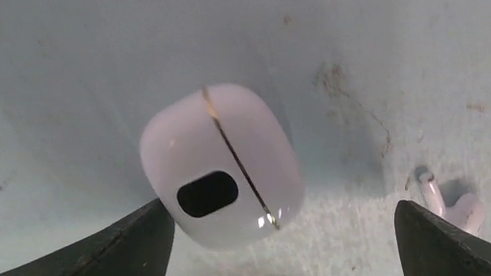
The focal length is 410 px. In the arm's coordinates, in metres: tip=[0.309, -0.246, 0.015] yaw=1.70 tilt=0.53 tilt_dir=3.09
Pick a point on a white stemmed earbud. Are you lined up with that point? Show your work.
White stemmed earbud: pixel (463, 215)
Where the gripper would land: (281, 209)
Error right in the image ≈ 0.069 m
Error up in the image ≈ -0.004 m
Image right, in the arm's axes = (cos(yaw), sin(yaw)) = (cos(1.70), sin(1.70)) = (-0.129, 0.992)
Image up, in the arm's axes = (-sin(yaw), cos(yaw)) = (-0.992, -0.129)
Move = error right · image right + error up · image up = 0.069 · (-0.129, 0.992) + (-0.004) · (-0.992, -0.129) = (-0.005, 0.069) m
Target = tip + move = (0.309, -0.246) + (-0.005, 0.069) = (0.304, -0.177) m
Length of the move = √((-0.005)² + 0.069²) = 0.069 m
Lined up (within 0.02 m)? 0.069 ≥ 0.02, so no
